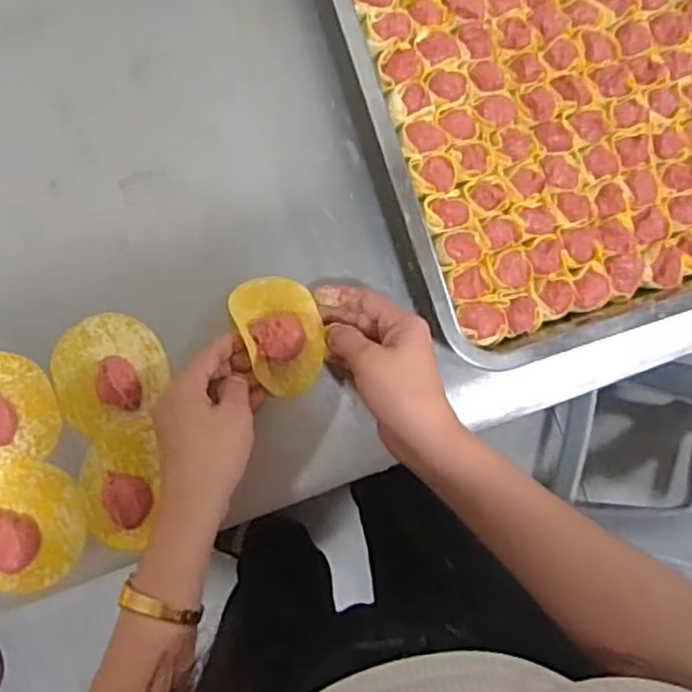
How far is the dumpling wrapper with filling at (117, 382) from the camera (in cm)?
48.5
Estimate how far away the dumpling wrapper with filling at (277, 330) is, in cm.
50.1
